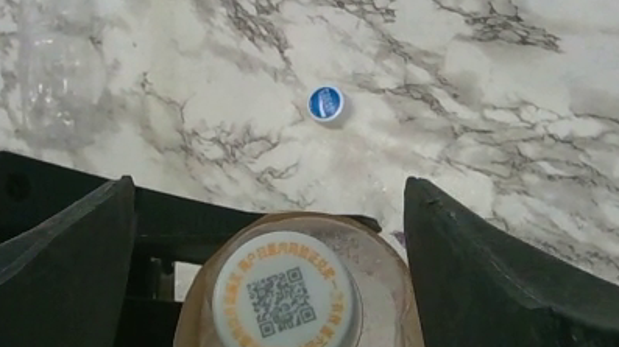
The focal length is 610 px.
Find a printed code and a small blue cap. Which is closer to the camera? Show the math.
Printed code: pixel (279, 297), depth: about 12.2 cm
Small blue cap: pixel (325, 103), depth: about 46.2 cm
Comparison: 12.2 < 46.2
Closer to the camera: printed code
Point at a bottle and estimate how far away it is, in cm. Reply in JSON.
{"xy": [297, 322], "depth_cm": 12.0}
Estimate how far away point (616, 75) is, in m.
0.41
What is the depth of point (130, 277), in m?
0.22
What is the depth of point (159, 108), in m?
0.53
